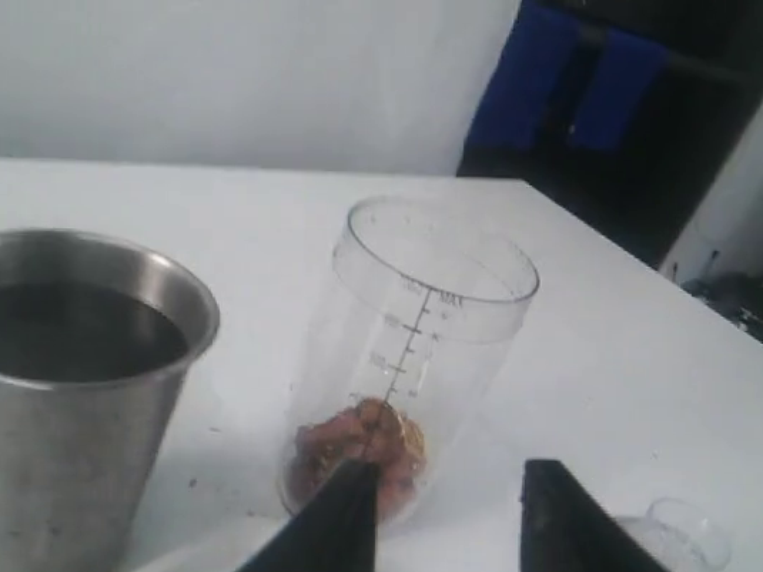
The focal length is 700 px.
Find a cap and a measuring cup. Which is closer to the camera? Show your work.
Cap: at (672, 535), depth: about 32.1 cm
Measuring cup: at (420, 344), depth: about 27.8 cm
Depths: 27.8 < 32.1
Closer: measuring cup
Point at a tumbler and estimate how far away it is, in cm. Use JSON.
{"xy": [77, 407], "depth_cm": 20.3}
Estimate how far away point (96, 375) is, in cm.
25.3
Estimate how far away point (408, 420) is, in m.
0.300
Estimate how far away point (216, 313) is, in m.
0.248
